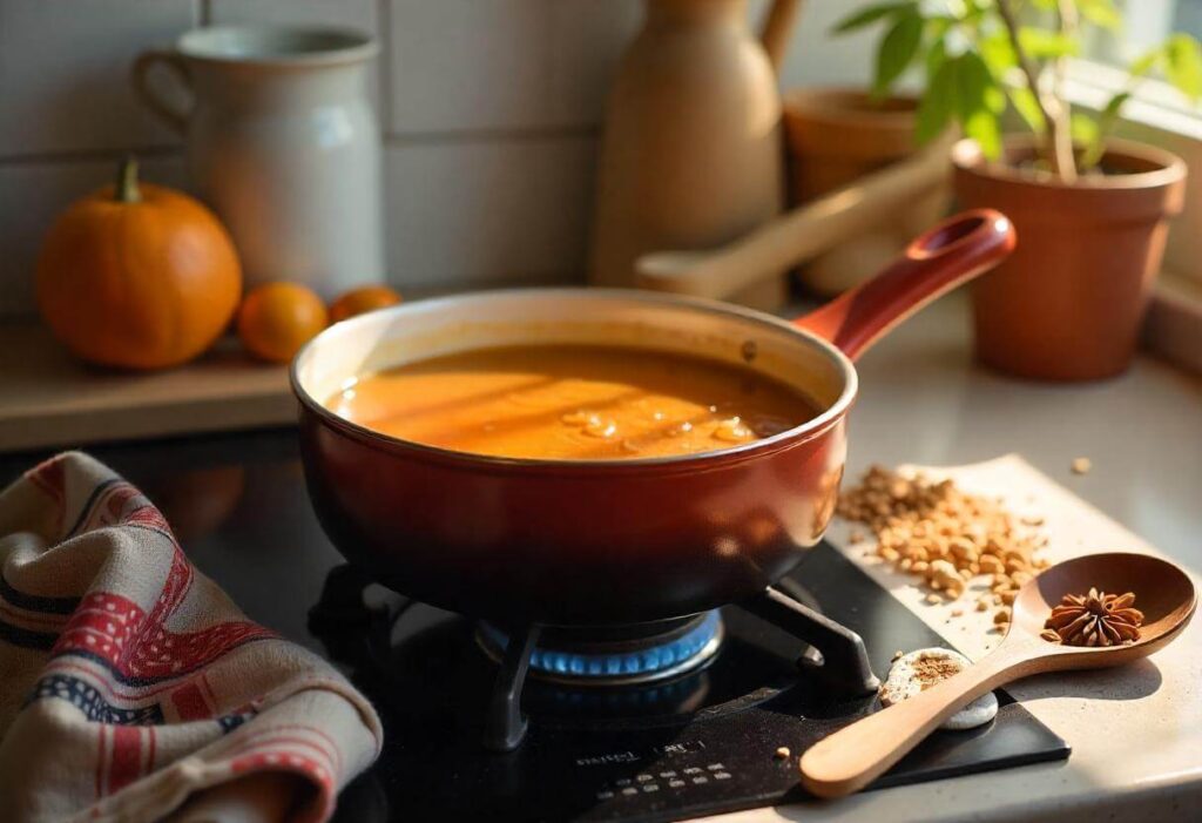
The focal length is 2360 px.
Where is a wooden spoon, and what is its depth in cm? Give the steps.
Pixel: (1006, 665)
Opposite edges: (804, 780), (1183, 571)
Apparent size = √((1183 - 804)² + (780 - 571)²) = 433 px
Real size ≈ 17.1 cm
Depth = focal length · real size / apparent size = 2360 · 17.1 / 433 = 93.2 cm
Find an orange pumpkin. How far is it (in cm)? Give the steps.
Pixel: (139, 275)
Opposite edges: (38, 270), (240, 283)
Apparent size = √((240 - 38)² + (283 - 270)²) = 202 px
Real size ≈ 9.9 cm
Depth = focal length · real size / apparent size = 2360 · 9.9 / 202 = 115.7 cm
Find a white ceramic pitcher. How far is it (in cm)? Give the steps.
Pixel: (282, 147)
Opposite edges: (218, 27), (353, 284)
Apparent size = √((353 - 218)² + (284 - 27)²) = 290 px
Real size ≈ 14.8 cm
Depth = focal length · real size / apparent size = 2360 · 14.8 / 290 = 120.4 cm
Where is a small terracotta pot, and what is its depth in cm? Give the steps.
Pixel: (1069, 257)
Opposite edges: (1034, 377), (1111, 142)
Apparent size = √((1111 - 1034)² + (377 - 142)²) = 247 px
Real size ≈ 12.8 cm
Depth = focal length · real size / apparent size = 2360 · 12.8 / 247 = 122.3 cm
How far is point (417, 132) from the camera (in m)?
1.305
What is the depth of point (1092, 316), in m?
1.227
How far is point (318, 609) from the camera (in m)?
0.986
